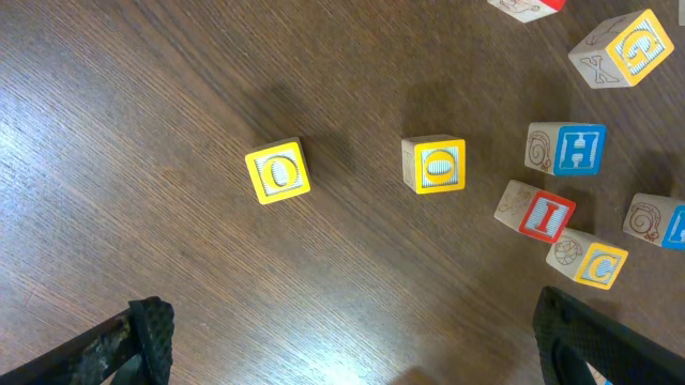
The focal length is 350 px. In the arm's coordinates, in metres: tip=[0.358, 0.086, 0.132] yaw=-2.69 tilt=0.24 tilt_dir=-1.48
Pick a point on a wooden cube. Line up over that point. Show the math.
Wooden cube: at (622, 51)
Going straight down, the gripper lands at: (322, 194)
Offset right in the picture: about 0.169 m
Offset up in the picture: about 0.090 m
Picture right, in the arm's axes = (cos(yaw), sin(yaw)) = (cos(-2.69), sin(-2.69)) = (-0.900, -0.436)
Picture up, in the arm's axes = (-sin(yaw), cos(yaw)) = (0.436, -0.900)
Move = offset right * picture right + offset up * picture up = 0.169 * (-0.900, -0.436) + 0.090 * (0.436, -0.900) = (-0.113, -0.155) m
Goal = tip + move = (0.358, 0.086) + (-0.113, -0.155) = (0.245, -0.069) m
Distance to move = sqrt((-0.113)^2 + (-0.155)^2) = 0.192 m
Already lined up (within 0.02 m)? 0.192 >= 0.02, so no
